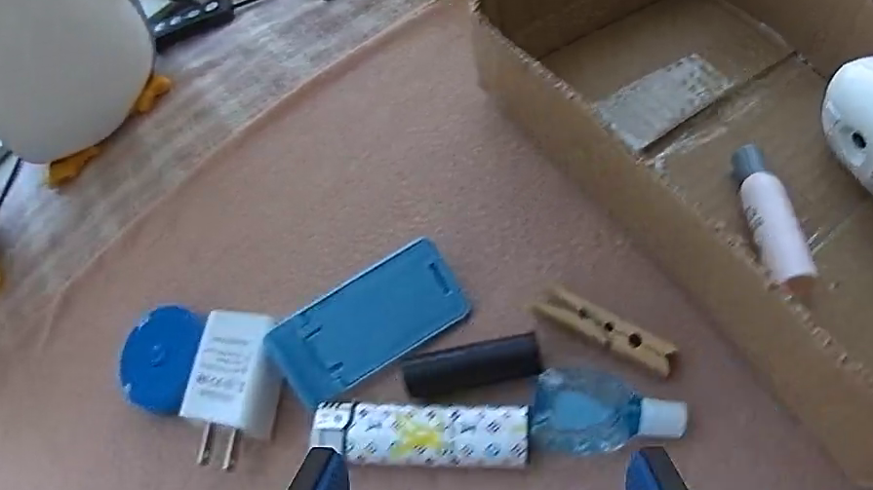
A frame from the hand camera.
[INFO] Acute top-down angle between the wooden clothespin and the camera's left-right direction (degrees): 34
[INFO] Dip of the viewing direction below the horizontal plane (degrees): 58
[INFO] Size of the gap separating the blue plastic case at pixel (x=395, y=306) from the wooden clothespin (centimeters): 2.6
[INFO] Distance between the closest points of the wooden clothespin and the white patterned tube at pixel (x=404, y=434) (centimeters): 3.4
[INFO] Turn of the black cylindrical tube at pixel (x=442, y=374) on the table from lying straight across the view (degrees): 9
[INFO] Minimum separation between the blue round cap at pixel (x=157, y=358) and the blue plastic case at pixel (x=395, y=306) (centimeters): 4.1
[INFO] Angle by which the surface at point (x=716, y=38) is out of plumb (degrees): 88
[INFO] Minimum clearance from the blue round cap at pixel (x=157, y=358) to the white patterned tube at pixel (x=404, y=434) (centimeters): 6.4
